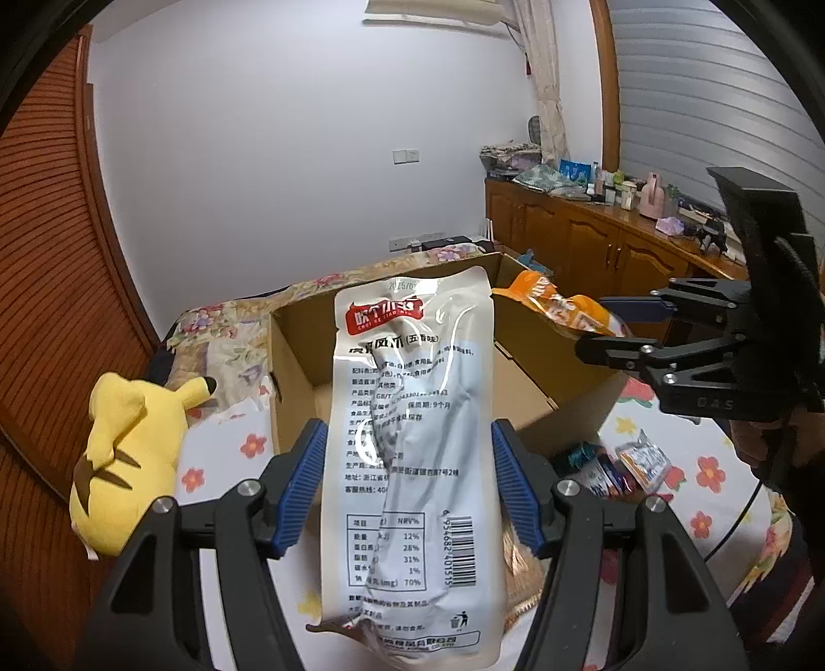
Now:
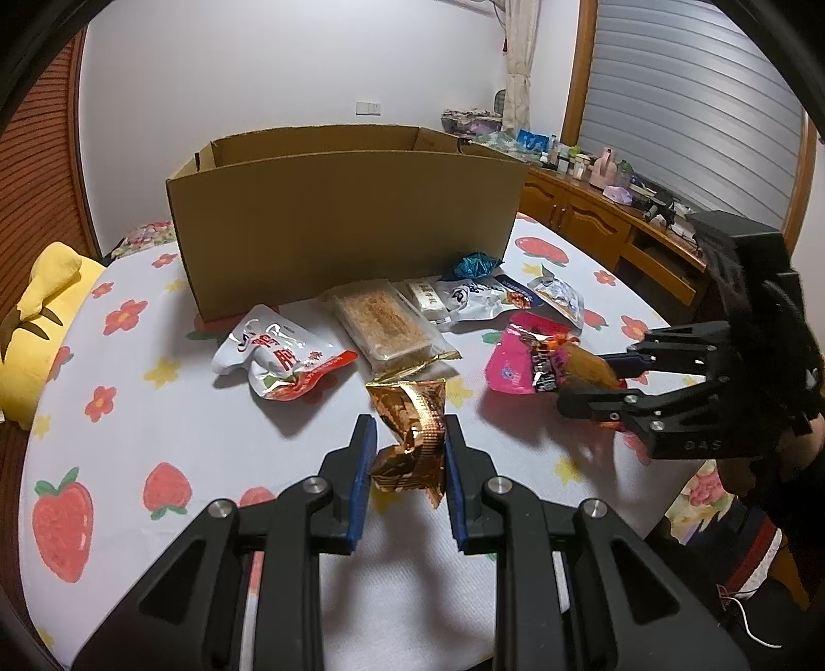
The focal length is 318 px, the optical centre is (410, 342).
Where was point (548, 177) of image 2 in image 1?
[600, 215]
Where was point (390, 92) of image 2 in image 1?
[424, 135]
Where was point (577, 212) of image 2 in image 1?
[633, 251]
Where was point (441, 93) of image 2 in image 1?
[475, 129]
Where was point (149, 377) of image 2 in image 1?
[301, 609]
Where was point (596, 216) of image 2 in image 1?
[653, 254]
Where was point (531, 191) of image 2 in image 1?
[584, 230]
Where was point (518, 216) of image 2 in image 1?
hidden
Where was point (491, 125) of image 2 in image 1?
[531, 158]
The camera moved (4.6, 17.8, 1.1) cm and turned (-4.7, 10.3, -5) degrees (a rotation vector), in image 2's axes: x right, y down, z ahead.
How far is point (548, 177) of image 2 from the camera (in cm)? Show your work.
Same point in image 1: (600, 215)
Lens distortion: too large to triangulate
Estimated depth ≈ 131.6 cm
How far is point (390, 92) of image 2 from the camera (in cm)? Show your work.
Same point in image 1: (424, 135)
Lens distortion: too large to triangulate
Estimated depth ≈ 160.0 cm
